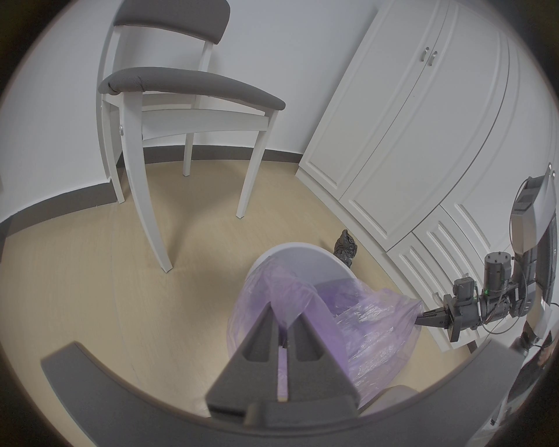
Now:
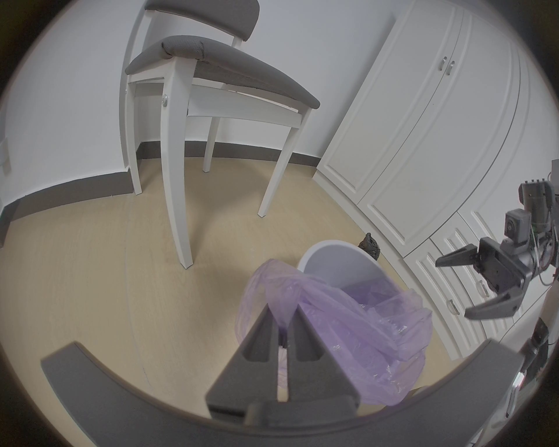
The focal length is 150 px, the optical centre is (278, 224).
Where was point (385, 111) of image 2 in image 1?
[365, 106]
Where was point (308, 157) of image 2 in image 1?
[290, 154]
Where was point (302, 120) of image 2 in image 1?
[269, 123]
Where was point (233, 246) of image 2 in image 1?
[211, 249]
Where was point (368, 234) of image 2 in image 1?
[344, 231]
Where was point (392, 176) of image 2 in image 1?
[372, 171]
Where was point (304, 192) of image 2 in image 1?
[285, 190]
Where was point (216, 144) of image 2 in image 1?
[194, 147]
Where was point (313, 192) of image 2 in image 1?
[295, 190]
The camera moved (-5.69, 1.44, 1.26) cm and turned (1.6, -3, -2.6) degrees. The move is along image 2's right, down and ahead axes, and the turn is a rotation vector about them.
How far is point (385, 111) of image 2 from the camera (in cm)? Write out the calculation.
Same point in image 1: (365, 106)
Lens distortion: too large to triangulate
Depth ≈ 57.0 cm
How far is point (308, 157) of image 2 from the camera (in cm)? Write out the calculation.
Same point in image 1: (290, 154)
Lens distortion: small
With the camera's turn undone = (290, 154) rotated by (-1.6, 3, 2.6) degrees = (301, 159)
Parallax in x = 301 − 308 = -7 px, too small to triangulate
Depth ≈ 119.2 cm
